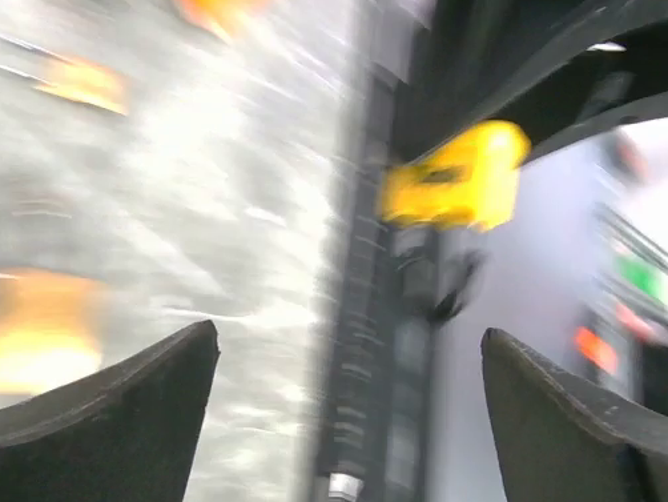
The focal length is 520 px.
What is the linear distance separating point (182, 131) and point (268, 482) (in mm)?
277

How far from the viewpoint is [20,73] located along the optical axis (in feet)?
1.147

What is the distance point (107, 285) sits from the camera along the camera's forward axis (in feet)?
1.167

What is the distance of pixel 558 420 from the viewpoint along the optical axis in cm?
9.0

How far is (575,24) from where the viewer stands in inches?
6.33

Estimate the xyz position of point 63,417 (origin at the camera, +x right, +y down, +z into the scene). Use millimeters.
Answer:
(-43, 26, 84)

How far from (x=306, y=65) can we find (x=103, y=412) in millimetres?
452

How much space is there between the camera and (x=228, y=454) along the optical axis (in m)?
0.382

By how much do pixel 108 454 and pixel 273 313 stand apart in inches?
13.16

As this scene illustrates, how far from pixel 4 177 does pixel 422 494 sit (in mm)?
424

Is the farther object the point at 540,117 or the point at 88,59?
the point at 88,59

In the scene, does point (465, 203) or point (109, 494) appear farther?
point (465, 203)

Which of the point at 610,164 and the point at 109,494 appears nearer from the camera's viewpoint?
the point at 109,494

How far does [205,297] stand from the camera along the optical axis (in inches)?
15.53

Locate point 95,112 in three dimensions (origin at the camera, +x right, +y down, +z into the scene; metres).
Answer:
(-0.164, -0.095, 0.373)

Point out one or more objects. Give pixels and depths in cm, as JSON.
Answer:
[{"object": "yellow padlock", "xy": [458, 177], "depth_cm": 19.8}]

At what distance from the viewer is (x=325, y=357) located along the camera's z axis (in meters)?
0.448

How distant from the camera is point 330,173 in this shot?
48.8 cm
